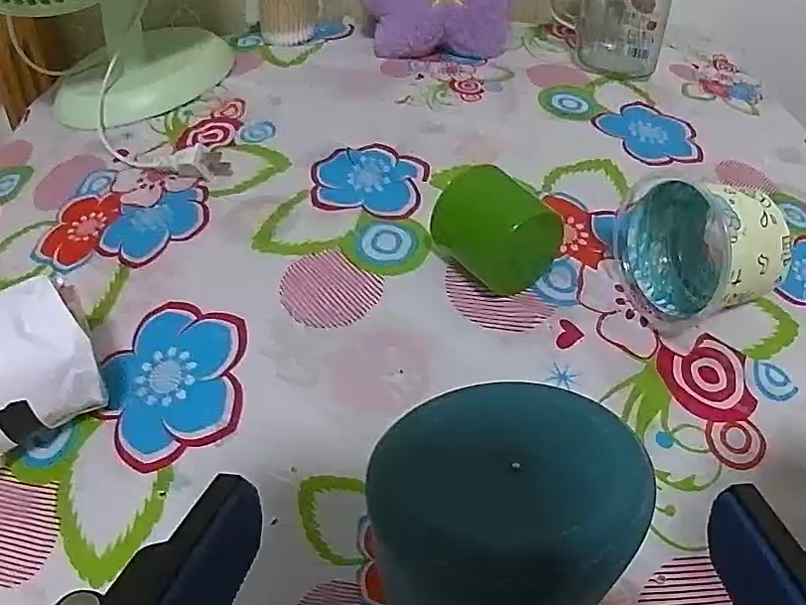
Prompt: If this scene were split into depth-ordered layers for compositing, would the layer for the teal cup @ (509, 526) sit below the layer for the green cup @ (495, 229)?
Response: No.

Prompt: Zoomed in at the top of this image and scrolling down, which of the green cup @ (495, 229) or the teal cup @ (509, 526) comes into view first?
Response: The green cup.

